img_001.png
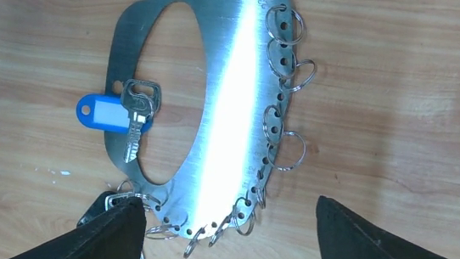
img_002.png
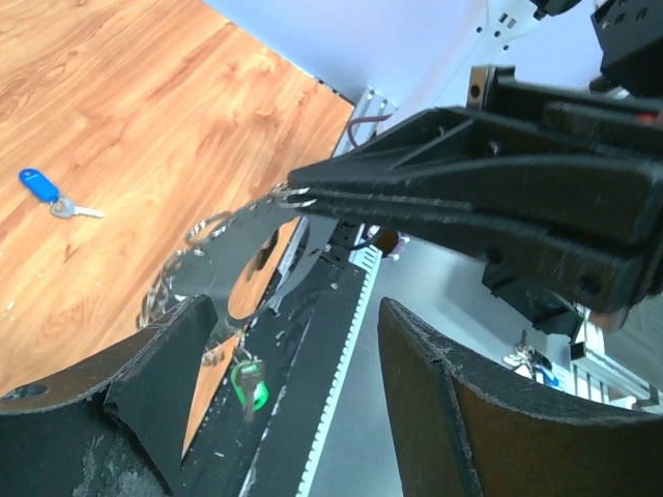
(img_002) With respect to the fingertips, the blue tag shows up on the left side of the frame.
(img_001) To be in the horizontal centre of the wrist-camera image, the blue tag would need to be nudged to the right.
